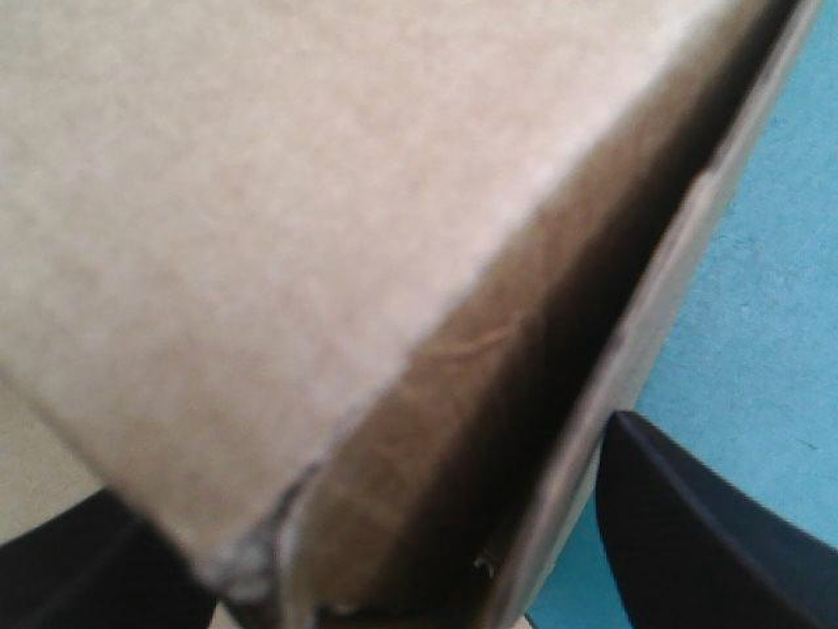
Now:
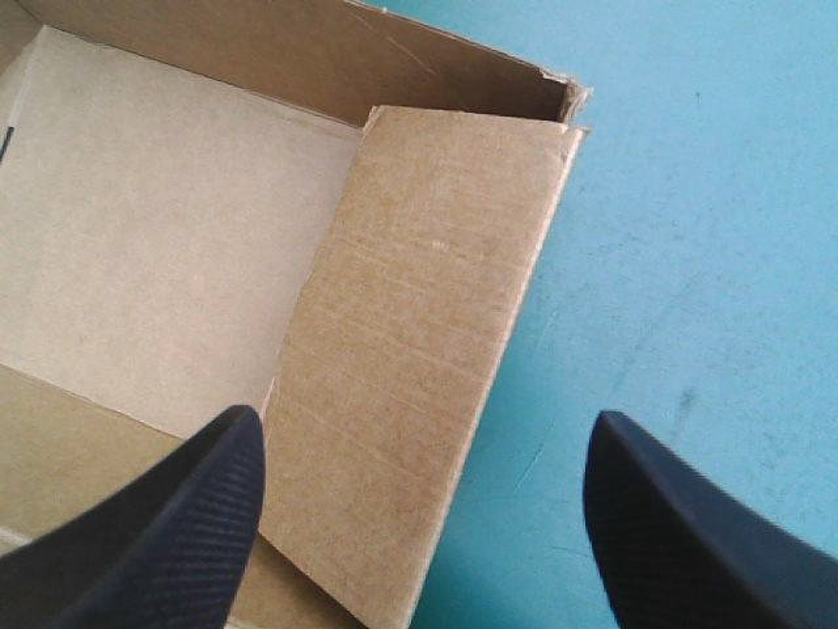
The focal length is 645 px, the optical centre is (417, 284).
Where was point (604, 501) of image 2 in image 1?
on the gripper
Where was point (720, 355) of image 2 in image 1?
out of view
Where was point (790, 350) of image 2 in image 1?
out of view
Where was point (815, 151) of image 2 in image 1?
out of view
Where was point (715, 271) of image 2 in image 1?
out of view
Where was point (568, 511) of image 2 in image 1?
out of view
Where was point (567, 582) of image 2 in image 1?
out of view
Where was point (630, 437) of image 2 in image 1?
on the gripper
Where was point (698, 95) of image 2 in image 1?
out of view
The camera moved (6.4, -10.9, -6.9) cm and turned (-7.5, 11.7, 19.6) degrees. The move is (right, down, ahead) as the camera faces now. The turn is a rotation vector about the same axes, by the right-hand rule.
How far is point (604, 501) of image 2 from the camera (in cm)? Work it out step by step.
In image 1: it moves with the camera, so can't triangulate
Estimated depth ≈ 11.0 cm
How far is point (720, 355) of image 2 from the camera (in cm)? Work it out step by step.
In image 1: out of view, so can't triangulate
Estimated depth ≈ 30.0 cm
